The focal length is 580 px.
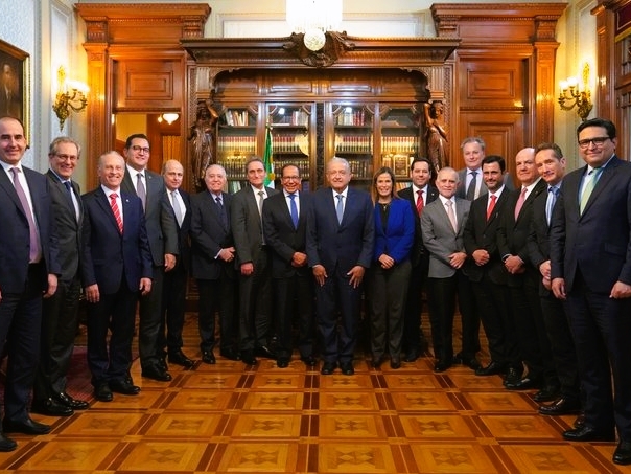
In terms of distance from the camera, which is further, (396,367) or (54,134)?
(54,134)

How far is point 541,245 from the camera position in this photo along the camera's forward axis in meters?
3.29

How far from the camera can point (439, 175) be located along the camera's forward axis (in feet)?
13.8

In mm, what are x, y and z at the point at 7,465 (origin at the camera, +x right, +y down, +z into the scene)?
(-1342, 993, 2521)

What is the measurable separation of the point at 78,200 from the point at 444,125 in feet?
14.5

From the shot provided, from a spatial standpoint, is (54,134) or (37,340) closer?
(37,340)

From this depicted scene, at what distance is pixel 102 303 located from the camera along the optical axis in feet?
11.3

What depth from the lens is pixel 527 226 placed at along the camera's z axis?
3.52 metres

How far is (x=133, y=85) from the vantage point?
6795 mm

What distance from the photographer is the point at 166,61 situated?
6743mm

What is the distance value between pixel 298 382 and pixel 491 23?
16.1ft

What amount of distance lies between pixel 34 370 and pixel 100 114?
4438 millimetres

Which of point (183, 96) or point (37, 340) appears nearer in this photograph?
point (37, 340)

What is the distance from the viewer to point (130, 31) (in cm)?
670

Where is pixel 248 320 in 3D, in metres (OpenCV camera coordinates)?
(-0.50, 0.62, 4.30)

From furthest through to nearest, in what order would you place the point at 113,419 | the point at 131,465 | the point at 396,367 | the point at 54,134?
the point at 54,134, the point at 396,367, the point at 113,419, the point at 131,465

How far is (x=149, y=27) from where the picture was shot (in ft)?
21.9

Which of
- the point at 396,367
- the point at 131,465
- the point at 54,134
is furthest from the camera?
the point at 54,134

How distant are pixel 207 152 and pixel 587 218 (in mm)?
4555

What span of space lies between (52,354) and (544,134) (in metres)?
5.64

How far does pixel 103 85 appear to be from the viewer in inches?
262

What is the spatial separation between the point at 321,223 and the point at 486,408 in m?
1.60

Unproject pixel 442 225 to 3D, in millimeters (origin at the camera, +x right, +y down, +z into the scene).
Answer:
(901, -82, 4123)
